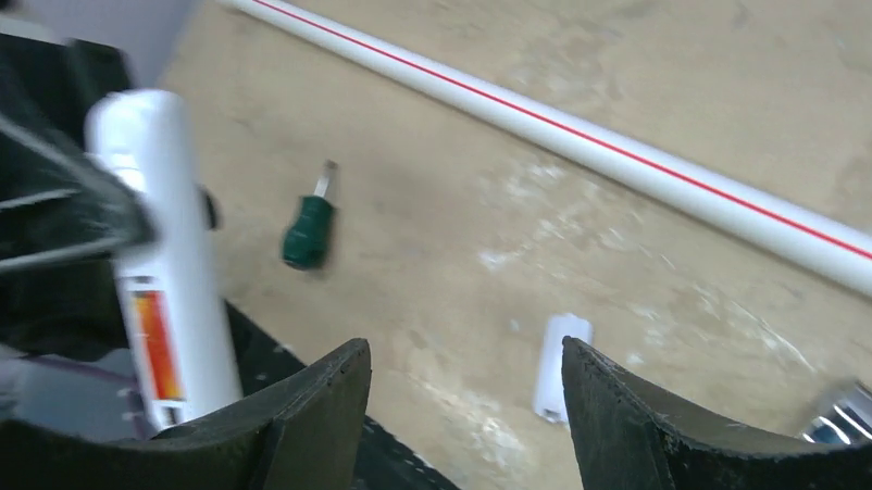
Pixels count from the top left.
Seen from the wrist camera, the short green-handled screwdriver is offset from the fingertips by 12.6 cm left.
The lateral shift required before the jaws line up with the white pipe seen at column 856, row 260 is 17.4 cm right.
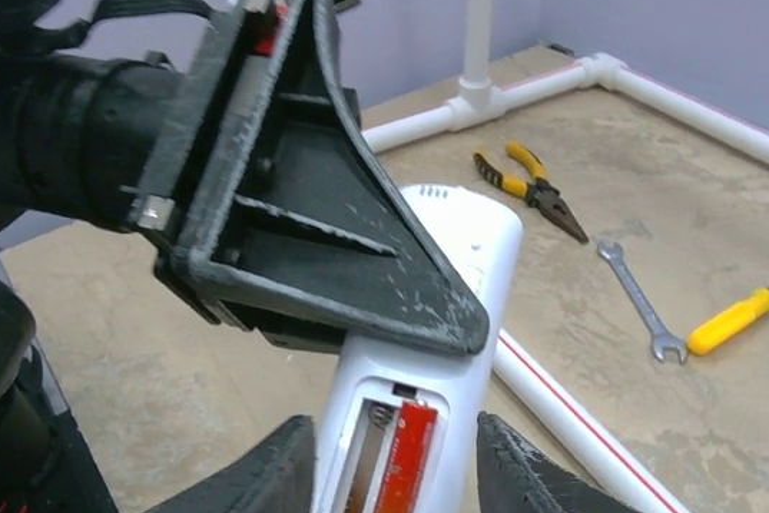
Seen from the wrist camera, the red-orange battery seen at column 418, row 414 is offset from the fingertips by 0.6 cm right.
